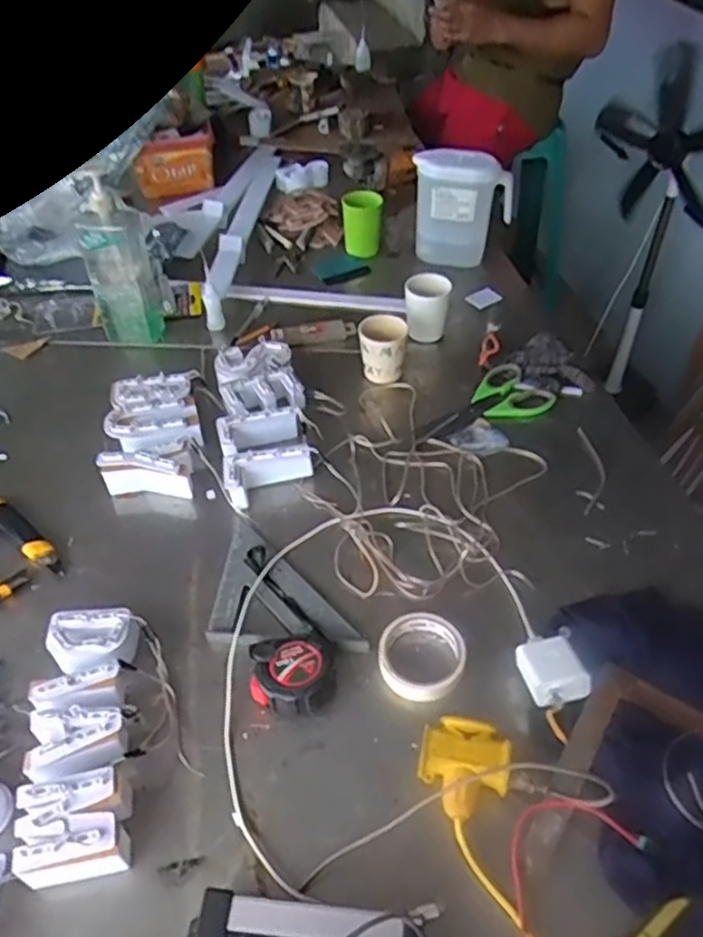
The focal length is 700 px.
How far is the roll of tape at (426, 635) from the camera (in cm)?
72.4
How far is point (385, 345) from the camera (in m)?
1.061
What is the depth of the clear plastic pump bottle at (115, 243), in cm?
112.3
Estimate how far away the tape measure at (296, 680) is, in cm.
72.6
